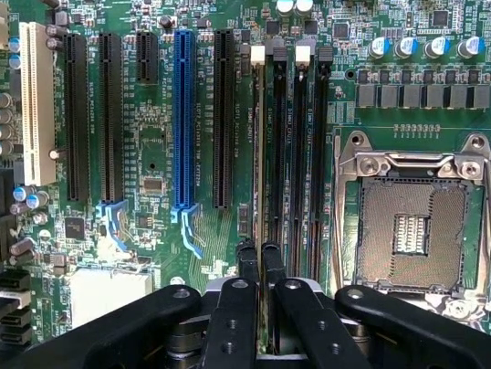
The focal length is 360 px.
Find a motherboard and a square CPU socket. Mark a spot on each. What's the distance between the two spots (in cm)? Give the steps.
Motherboard: pixel (304, 92), depth ≈ 17.9 cm
Square CPU socket: pixel (411, 217), depth ≈ 17.9 cm
Difference across the image ≈ 8.3 cm
Depth difference = 17.9 - 17.9 = 0.0 cm
Distance = sqrt(difference across the image^2 + depth difference^2) = sqrt(8.3^2 + 0.0^2) = 8.3 cm
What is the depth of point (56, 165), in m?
0.205
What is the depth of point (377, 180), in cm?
18.0
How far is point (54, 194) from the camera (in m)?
0.208
